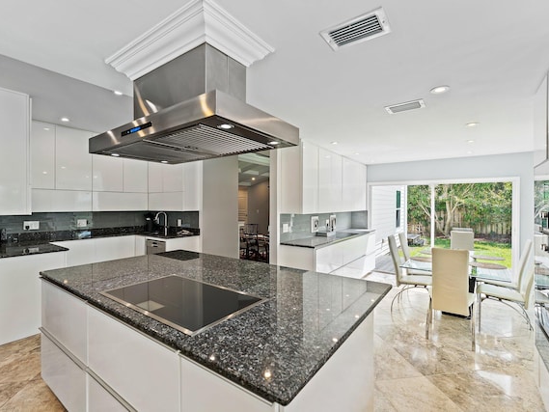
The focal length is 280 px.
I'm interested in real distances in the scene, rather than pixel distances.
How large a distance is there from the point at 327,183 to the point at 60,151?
3.96m

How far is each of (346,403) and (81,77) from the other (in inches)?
105

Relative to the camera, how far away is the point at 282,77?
204cm

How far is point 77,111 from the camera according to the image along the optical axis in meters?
3.23

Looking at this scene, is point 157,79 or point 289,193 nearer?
point 157,79

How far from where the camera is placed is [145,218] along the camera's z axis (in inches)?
203

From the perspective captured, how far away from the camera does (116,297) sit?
1503mm

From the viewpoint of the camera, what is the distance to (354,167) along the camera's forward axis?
18.8 feet

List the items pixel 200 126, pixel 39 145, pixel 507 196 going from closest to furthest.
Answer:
pixel 200 126, pixel 39 145, pixel 507 196

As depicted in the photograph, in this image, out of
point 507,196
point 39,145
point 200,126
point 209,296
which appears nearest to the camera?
point 200,126

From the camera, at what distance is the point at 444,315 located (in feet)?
12.2

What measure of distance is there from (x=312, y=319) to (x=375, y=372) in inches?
64.1

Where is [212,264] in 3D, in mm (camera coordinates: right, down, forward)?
(-522, 498, 2350)

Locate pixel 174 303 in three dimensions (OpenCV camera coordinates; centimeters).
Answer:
(-53, 52, 147)

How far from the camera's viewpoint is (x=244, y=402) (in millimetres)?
832

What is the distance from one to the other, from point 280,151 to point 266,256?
385cm

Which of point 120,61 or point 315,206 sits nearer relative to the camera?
point 120,61

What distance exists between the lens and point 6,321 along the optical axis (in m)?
2.72

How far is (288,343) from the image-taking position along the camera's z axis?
1021 millimetres

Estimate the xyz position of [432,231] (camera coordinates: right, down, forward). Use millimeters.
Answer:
(3269, 520, 5752)

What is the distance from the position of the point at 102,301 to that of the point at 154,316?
39 cm

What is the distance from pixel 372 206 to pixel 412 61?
491 cm
